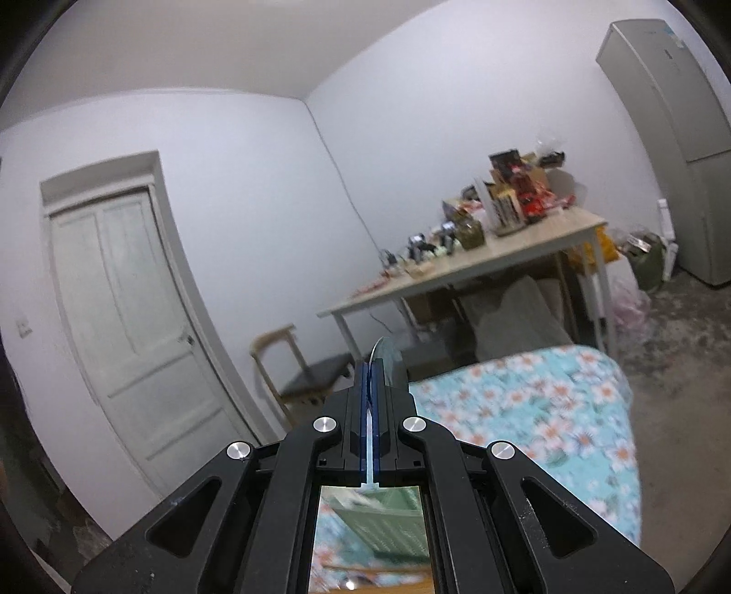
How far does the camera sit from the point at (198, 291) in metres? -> About 1.31 metres.
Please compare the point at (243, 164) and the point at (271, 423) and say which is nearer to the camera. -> the point at (271, 423)
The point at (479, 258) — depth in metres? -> 0.87 metres or so.
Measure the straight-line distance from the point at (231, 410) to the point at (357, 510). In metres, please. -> Roughly 1.60 metres in a straight line.
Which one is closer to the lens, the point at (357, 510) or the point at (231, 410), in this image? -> The point at (357, 510) is closer.
